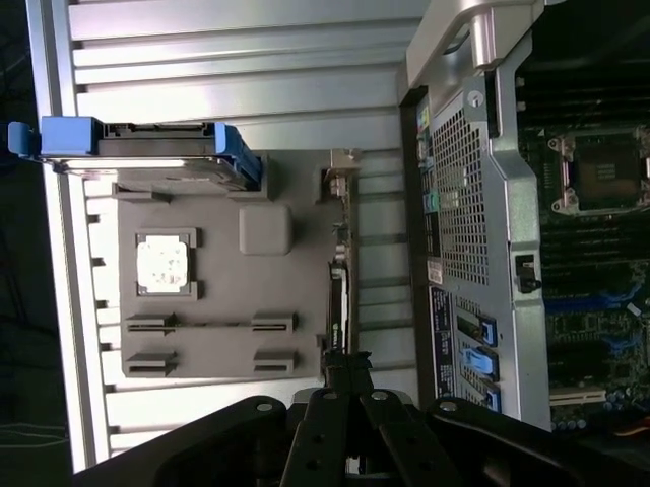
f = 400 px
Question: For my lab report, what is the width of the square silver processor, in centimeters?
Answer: 4.5 centimetres

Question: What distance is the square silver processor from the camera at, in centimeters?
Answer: 34.8 centimetres

